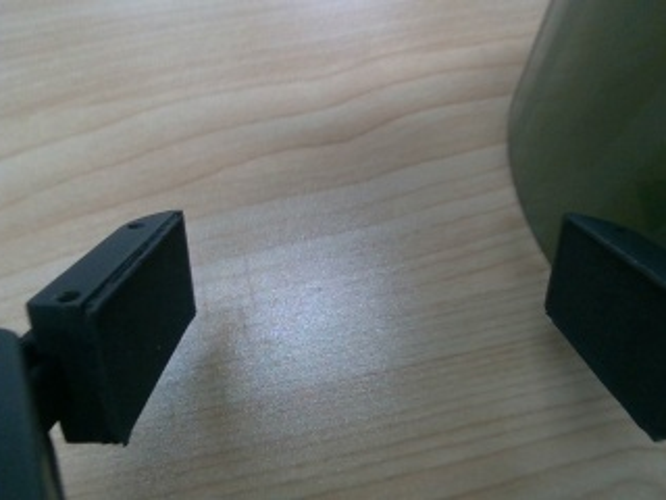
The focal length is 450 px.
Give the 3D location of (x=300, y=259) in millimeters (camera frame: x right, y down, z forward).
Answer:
(-9, 3, 126)

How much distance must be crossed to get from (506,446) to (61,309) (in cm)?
9.8

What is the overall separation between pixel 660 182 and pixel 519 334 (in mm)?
49

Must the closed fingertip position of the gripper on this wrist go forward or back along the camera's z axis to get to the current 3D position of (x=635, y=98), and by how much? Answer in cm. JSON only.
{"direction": "back", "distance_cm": 2.2}

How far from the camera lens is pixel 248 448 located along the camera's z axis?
0.106 meters

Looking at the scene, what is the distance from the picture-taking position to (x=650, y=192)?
8.5 cm

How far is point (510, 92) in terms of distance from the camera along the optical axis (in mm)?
152

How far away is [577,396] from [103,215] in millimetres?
137

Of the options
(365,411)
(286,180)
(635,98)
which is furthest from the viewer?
(286,180)

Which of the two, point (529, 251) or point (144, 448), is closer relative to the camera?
point (144, 448)

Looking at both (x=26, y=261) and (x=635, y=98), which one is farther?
(x=26, y=261)

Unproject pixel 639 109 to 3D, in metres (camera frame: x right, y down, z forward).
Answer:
(0.060, -0.027, 0.086)

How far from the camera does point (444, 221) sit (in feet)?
0.431

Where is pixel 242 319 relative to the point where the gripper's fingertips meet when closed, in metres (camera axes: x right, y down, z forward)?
(-0.031, 0.023, 0.011)

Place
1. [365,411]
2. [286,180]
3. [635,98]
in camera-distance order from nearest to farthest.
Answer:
[635,98] < [365,411] < [286,180]

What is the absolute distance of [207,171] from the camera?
13.7 centimetres

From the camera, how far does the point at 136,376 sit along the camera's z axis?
77 millimetres

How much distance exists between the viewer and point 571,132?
0.105 meters

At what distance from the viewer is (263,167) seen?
138mm

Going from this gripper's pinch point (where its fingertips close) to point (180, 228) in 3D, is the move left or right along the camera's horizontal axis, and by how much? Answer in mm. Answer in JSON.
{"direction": "left", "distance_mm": 39}

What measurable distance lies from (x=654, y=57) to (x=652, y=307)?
0.139ft

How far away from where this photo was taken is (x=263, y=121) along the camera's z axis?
145mm

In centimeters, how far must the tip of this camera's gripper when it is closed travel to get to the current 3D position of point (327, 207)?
2.8

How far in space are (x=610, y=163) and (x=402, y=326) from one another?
61 millimetres

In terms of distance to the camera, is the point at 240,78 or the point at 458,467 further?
the point at 240,78

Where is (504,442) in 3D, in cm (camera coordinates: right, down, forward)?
(4.1, 4.6, 10.7)

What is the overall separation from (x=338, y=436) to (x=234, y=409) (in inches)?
1.02
